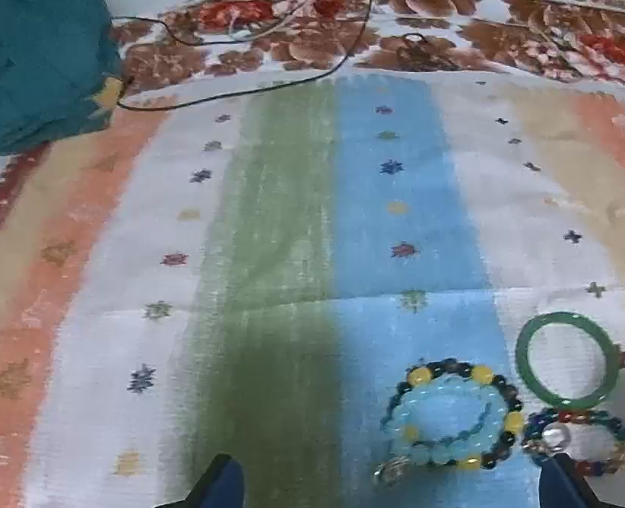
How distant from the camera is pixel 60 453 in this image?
0.258 metres

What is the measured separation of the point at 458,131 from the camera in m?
0.489

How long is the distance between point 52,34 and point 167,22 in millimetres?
223

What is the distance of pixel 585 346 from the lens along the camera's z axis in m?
0.275

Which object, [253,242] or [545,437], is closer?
[545,437]

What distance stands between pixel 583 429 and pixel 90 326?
1.169 feet

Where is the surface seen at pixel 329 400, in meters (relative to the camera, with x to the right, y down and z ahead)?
(0.009, 0.088, 0.273)

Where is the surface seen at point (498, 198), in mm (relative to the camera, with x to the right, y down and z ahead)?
(164, -54, 397)

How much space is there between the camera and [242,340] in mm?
311

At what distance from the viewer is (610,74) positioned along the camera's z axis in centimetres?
62.4

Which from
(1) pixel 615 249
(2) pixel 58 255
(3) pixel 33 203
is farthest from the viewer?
(3) pixel 33 203

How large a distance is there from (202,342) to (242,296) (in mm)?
47

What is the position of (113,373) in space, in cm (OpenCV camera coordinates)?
(-14.2, 7.6, 29.9)

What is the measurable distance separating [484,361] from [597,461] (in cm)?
9.8

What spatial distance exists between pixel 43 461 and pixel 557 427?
33.5cm

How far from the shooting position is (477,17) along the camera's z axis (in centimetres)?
72.8

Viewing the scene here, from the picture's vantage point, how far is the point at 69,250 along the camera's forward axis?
1.331ft

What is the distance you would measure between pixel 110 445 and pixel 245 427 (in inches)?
3.62

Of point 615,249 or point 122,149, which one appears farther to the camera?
point 122,149

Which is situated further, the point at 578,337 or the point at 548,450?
the point at 578,337

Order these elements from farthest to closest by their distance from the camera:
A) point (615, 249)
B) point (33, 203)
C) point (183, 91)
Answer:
1. point (183, 91)
2. point (33, 203)
3. point (615, 249)

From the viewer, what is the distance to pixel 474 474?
22.7 centimetres

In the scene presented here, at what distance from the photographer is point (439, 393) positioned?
267 mm
